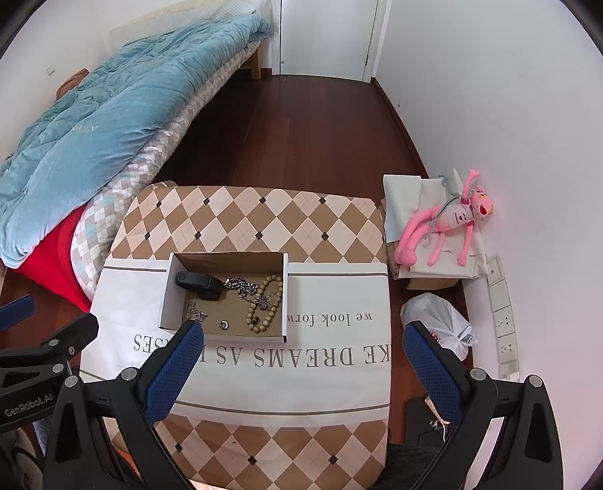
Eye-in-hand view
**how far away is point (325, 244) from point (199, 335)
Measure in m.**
~0.349 m.

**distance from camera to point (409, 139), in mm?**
~1288 mm.

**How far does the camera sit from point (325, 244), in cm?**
~43.7 cm.

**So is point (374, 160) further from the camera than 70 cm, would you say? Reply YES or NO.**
YES.

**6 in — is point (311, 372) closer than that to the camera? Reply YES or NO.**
NO.

